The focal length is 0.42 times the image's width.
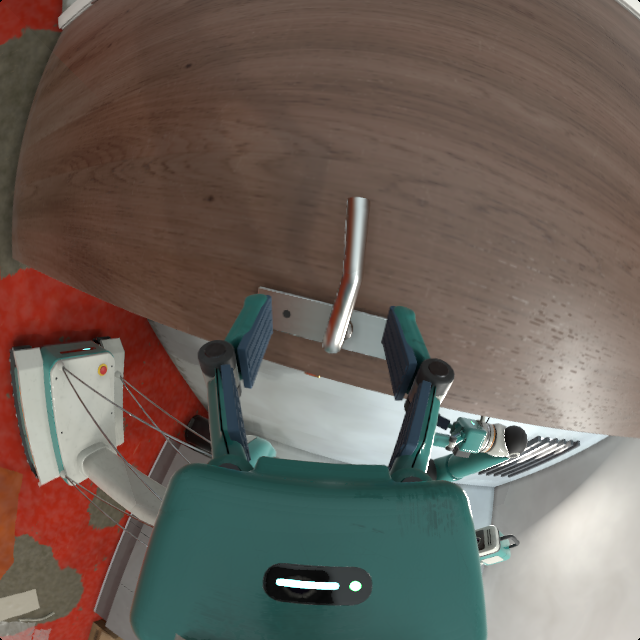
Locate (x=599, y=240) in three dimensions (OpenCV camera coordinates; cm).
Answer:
(30.3, -8.6, 17.3)

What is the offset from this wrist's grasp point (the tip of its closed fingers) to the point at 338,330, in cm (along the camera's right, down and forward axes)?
(0.9, 0.2, 6.3)

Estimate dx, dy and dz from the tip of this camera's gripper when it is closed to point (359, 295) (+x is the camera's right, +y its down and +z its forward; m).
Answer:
(0.033, -0.029, 0.118)

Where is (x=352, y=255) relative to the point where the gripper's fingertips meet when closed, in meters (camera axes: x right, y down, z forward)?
(0.018, -0.050, 0.046)

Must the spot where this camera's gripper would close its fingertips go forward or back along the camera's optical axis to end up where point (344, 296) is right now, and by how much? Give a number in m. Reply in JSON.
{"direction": "forward", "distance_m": 0.055}

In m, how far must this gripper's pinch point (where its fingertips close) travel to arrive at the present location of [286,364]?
0.17

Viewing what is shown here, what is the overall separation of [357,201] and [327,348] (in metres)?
0.11

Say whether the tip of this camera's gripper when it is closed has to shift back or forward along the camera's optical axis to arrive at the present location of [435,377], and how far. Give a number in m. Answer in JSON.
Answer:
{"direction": "back", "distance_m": 0.042}

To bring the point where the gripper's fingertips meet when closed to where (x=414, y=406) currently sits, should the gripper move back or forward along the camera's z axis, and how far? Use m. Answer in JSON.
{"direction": "back", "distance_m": 0.049}

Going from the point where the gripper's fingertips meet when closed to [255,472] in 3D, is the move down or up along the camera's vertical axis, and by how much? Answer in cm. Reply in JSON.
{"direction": "down", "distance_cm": 2.9}

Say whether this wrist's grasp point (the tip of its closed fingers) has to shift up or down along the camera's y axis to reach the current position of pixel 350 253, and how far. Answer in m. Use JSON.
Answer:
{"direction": "up", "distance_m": 0.052}

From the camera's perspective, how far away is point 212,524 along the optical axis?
39 millimetres

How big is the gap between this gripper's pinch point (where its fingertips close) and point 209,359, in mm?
62

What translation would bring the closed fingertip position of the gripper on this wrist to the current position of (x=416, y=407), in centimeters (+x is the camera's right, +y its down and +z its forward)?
(2.8, 2.4, -5.2)

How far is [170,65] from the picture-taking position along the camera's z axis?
211mm

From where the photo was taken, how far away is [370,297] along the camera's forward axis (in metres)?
0.25

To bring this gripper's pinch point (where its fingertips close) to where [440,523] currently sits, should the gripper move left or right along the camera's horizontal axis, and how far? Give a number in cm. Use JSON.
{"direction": "right", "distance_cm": 2.0}

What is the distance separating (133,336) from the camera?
1.14 meters

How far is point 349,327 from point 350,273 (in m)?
0.08
